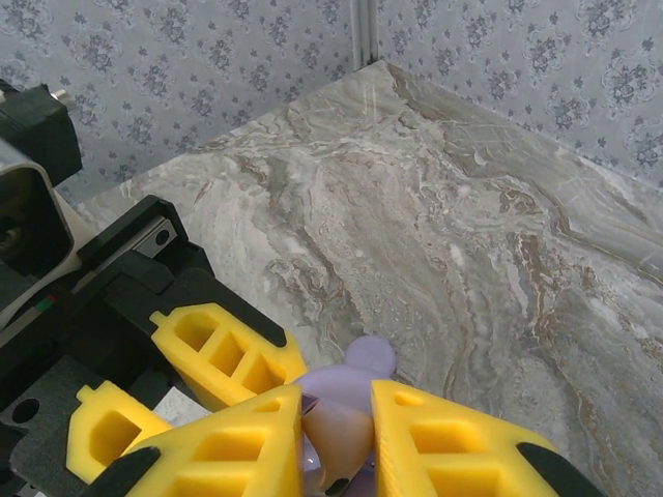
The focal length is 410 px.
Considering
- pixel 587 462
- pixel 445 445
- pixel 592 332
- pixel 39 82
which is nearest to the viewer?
pixel 445 445

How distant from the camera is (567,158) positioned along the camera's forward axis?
555mm

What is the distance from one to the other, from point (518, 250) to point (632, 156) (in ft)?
0.728

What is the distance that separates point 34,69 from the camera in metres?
0.541

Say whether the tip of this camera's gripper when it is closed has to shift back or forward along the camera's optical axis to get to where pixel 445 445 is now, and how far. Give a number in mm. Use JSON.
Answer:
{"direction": "back", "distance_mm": 21}

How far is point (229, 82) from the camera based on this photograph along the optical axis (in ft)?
2.346

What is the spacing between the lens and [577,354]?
38.1 centimetres

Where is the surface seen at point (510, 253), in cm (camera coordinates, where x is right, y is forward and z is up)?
(20.4, 46.4, -0.5)

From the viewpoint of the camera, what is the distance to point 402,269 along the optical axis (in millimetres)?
467

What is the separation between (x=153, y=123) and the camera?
0.677 meters

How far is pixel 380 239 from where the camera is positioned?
19.66 inches

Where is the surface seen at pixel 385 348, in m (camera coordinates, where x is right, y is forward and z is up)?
(0.051, 0.387, -0.095)

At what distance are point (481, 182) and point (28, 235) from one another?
1.761 ft

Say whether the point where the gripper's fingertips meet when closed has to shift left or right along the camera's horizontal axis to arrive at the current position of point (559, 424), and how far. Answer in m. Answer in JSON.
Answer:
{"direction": "right", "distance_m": 0.194}

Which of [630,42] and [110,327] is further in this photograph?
[630,42]

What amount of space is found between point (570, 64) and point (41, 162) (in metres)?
0.620

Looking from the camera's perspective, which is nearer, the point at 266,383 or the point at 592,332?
the point at 266,383

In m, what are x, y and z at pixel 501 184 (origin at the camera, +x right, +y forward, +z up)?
(0.225, 0.537, 0.085)

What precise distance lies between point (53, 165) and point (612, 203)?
57.5 centimetres

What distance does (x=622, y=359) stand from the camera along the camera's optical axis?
14.66 inches

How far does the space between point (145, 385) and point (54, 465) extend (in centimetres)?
5.3

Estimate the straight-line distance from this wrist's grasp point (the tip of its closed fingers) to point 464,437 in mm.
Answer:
32

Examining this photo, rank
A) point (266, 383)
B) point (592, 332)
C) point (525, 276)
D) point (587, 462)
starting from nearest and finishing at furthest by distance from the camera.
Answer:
1. point (266, 383)
2. point (587, 462)
3. point (592, 332)
4. point (525, 276)

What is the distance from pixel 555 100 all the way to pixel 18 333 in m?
0.655

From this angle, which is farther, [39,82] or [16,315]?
[39,82]

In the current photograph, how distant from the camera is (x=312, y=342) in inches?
16.58

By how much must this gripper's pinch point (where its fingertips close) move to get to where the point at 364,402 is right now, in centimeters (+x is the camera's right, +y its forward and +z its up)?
(0.6, 0.4, -0.2)
